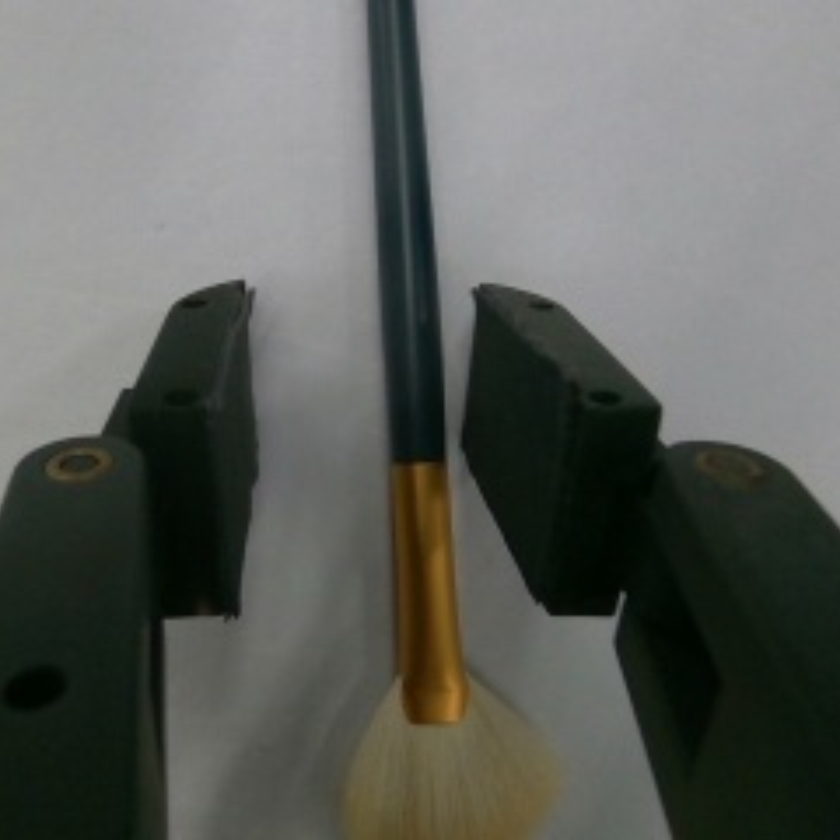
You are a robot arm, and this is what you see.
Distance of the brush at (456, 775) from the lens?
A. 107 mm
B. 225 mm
A
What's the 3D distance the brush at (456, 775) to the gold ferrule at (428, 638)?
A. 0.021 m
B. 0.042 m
A
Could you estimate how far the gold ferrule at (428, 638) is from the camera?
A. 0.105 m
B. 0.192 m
A
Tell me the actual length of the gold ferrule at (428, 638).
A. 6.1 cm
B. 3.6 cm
B
